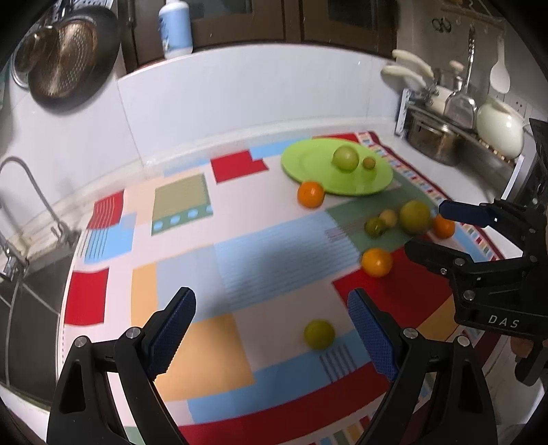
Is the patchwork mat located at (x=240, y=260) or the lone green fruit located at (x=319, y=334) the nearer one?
the lone green fruit
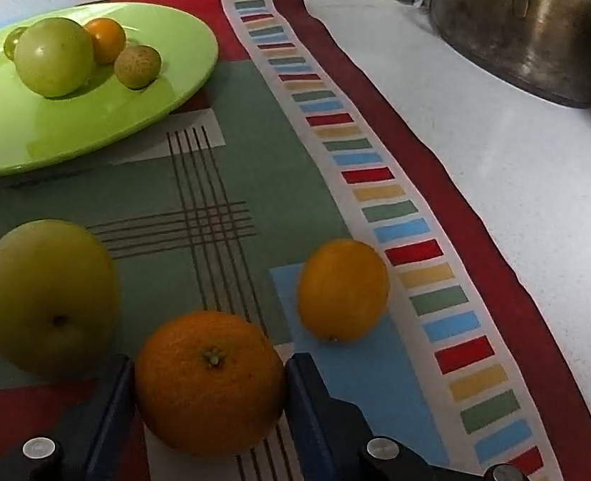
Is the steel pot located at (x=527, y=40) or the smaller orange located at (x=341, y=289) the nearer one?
the smaller orange
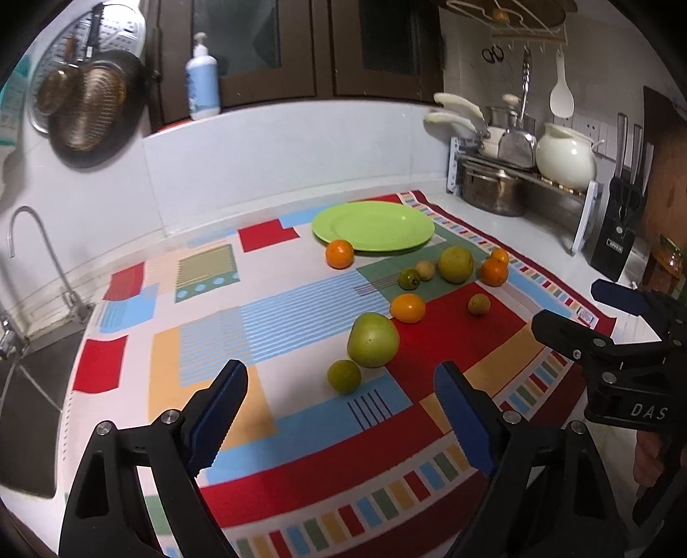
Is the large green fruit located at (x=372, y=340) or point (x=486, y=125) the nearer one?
the large green fruit located at (x=372, y=340)
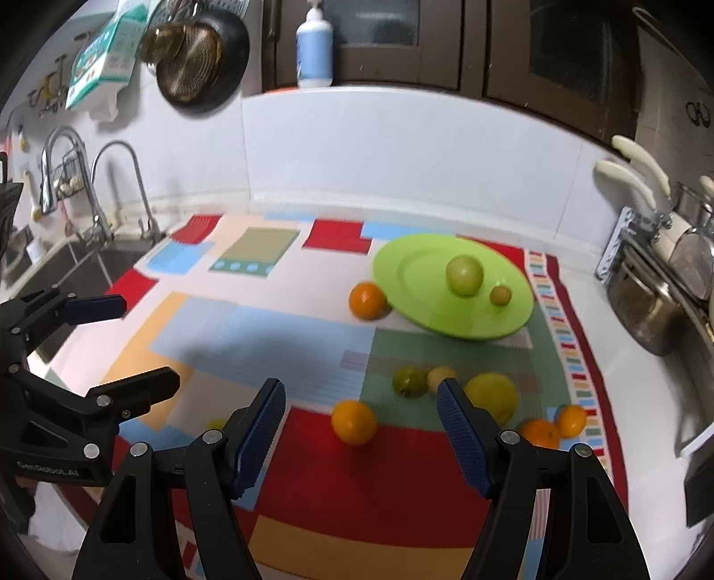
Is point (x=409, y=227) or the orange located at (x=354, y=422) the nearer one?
the orange located at (x=354, y=422)
